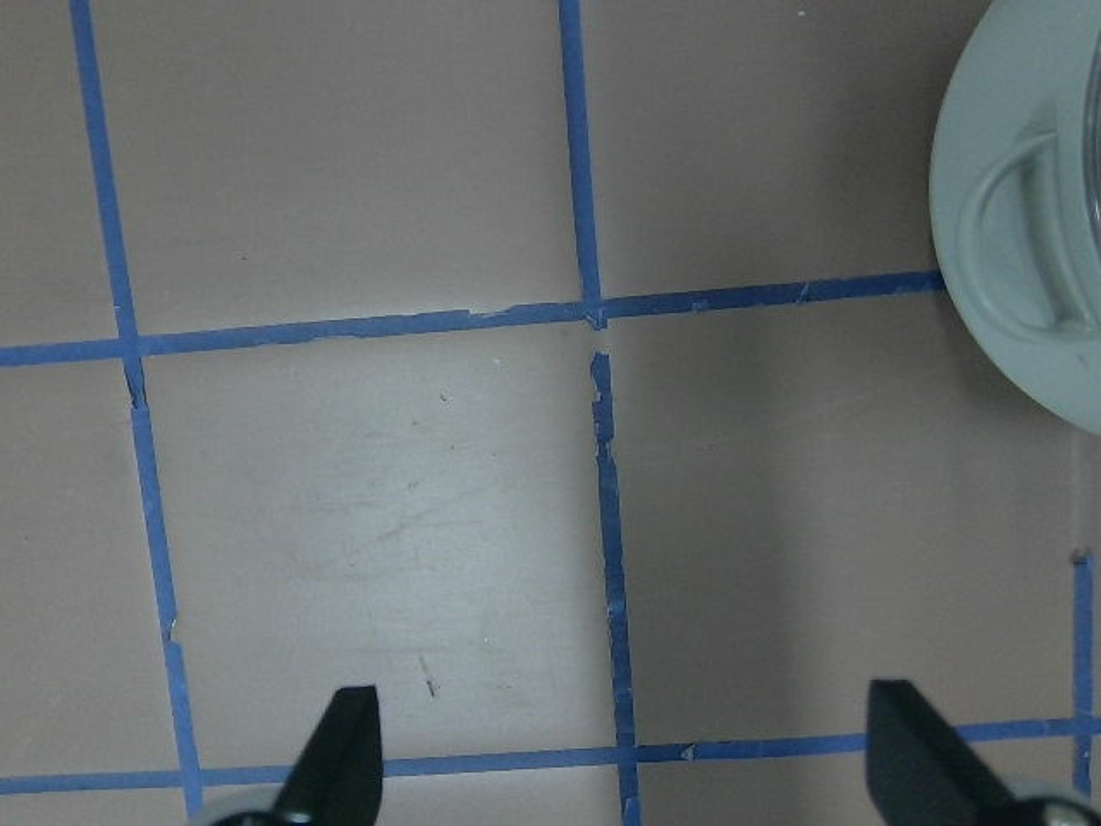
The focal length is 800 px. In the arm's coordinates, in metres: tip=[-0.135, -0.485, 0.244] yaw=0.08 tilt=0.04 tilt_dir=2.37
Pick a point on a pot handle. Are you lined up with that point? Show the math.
Pot handle: pixel (1019, 241)
Where the gripper would land: (596, 487)
Error right in the image ≈ 0.150 m
Error up in the image ≈ 0.105 m
Image right, in the arm's axes = (cos(yaw), sin(yaw)) = (cos(0.08), sin(0.08)) = (0.997, 0.080)
Image up, in the arm's axes = (-sin(yaw), cos(yaw)) = (-0.080, 0.997)
Move = error right × image right + error up × image up = 0.150 × (0.997, 0.080) + 0.105 × (-0.080, 0.997) = (0.141, 0.117) m
Target = tip + move = (-0.135, -0.485) + (0.141, 0.117) = (0.006, -0.368) m
Length of the move = √(0.141² + 0.117²) = 0.183 m
Lined up (within 0.02 m)? 0.183 ≥ 0.02, so no
